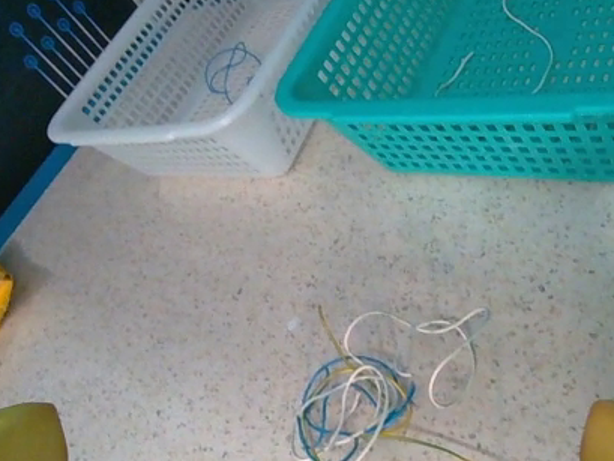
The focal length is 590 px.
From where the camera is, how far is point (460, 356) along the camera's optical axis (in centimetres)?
33.8

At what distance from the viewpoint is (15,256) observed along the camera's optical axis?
666 millimetres

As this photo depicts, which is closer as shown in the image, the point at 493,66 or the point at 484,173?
the point at 484,173

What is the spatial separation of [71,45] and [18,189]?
21.5 cm

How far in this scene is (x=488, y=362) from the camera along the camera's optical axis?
1.074ft

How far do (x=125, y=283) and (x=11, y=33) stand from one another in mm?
434

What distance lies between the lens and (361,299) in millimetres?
396

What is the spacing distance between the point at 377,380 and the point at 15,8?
69.4 centimetres

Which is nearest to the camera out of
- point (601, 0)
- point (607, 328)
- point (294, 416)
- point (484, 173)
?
point (607, 328)

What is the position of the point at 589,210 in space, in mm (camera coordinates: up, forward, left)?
(12, 351, -170)

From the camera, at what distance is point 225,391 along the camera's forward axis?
40.6cm

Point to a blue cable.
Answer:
(228,69)

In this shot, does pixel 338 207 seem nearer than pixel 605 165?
No

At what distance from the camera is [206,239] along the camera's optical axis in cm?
51.5

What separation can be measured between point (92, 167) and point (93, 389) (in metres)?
0.318

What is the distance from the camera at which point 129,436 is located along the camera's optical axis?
42.5 cm

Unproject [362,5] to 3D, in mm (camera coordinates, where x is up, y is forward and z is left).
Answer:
(172, 444, -43)

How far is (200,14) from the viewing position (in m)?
0.674

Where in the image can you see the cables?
[364, 406]
